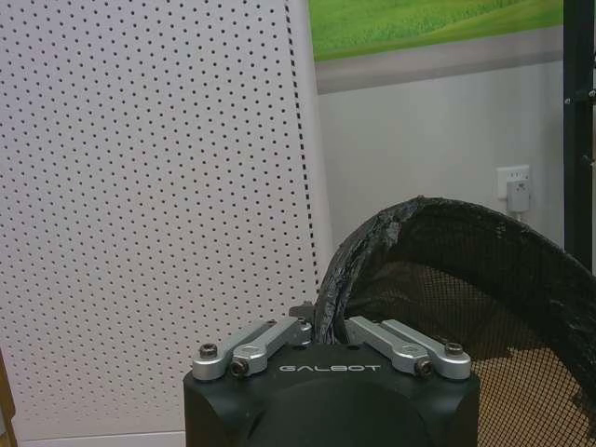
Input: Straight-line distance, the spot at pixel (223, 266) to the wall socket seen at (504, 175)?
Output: About 81.5 cm apart.
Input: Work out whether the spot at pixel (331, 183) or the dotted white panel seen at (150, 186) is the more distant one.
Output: The spot at pixel (331, 183) is the more distant one.
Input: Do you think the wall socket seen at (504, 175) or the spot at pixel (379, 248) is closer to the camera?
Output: The spot at pixel (379, 248) is closest.
